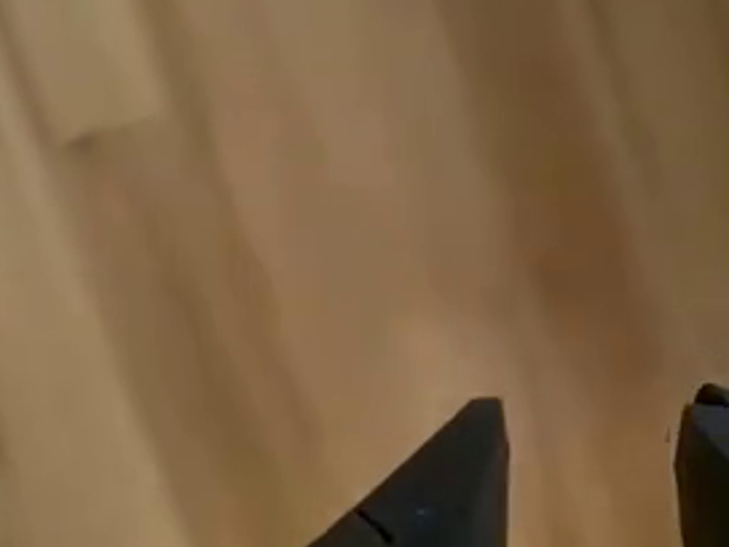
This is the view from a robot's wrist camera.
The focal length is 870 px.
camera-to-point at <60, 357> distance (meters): 0.297
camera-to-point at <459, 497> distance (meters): 0.076
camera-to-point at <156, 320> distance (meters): 0.291
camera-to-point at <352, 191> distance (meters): 0.275
